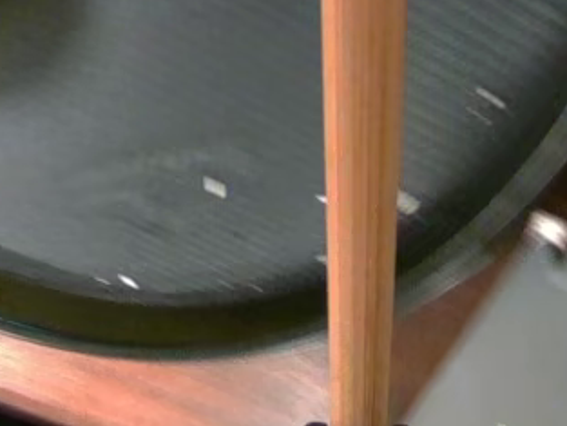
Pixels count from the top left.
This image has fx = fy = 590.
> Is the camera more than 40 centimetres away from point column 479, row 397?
No
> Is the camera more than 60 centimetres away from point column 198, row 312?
No
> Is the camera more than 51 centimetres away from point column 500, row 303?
No
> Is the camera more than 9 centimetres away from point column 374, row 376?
No
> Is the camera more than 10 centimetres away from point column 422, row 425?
Yes
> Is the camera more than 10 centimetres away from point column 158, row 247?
Yes
